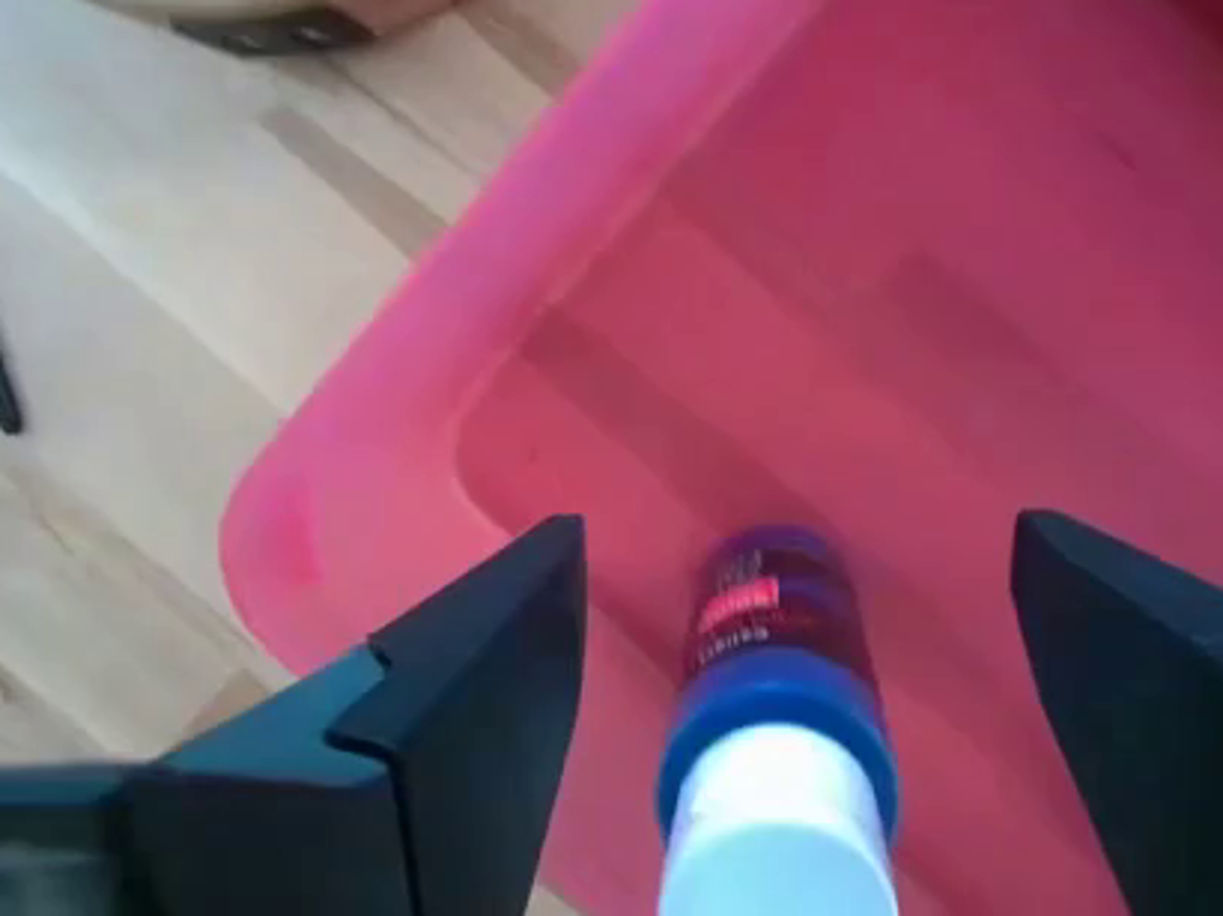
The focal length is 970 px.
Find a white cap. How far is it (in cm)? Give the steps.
Pixel: (777, 842)
Edge pixels: (675, 822), (878, 822)
Span in pixels = 878 − 675 = 203 px
Physical span ≈ 2.4 cm
Distance from the camera = focal length × physical span / span in pixels = 970 × 2.4 / 203 = 11.5 cm
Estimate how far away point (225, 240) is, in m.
0.20
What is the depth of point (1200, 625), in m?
0.07
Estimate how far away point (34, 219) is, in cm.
20.2
